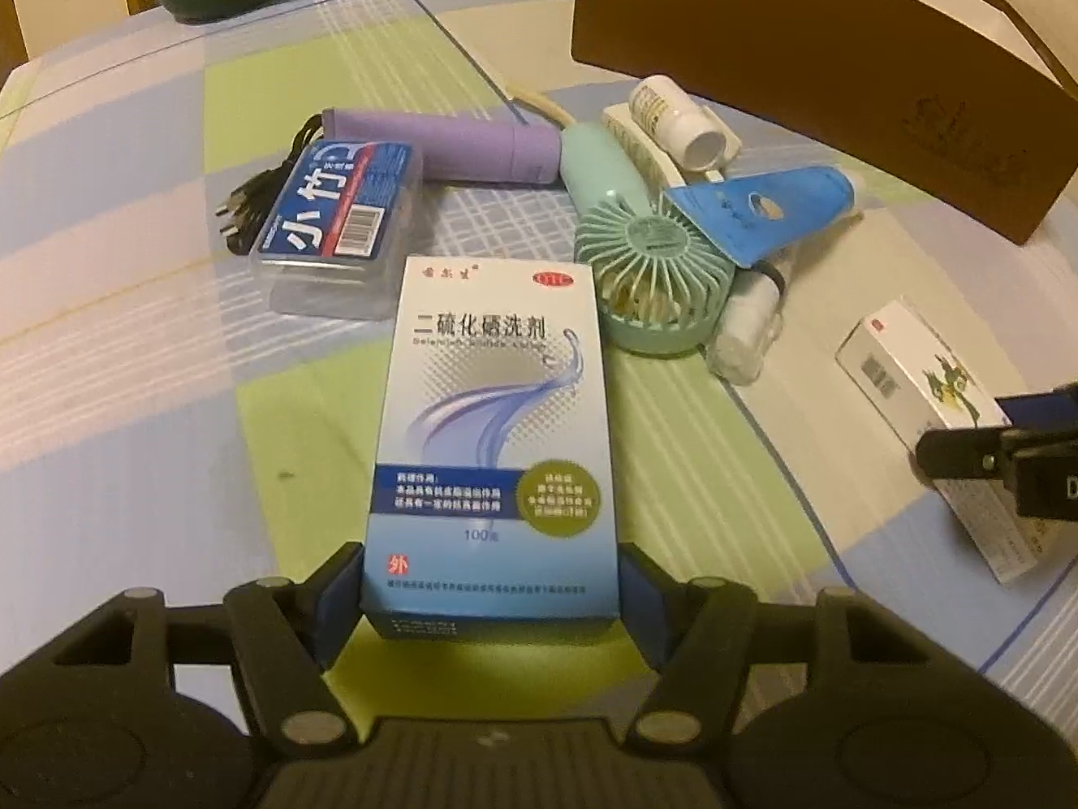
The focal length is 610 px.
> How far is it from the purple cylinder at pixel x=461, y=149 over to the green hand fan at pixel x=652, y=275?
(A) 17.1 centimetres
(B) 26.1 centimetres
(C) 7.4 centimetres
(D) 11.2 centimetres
D
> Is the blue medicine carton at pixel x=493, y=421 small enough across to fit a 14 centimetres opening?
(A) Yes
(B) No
A
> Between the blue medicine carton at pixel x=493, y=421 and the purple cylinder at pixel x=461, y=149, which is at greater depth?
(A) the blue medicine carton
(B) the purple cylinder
B
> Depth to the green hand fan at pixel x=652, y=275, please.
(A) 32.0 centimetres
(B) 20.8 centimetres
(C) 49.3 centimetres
B
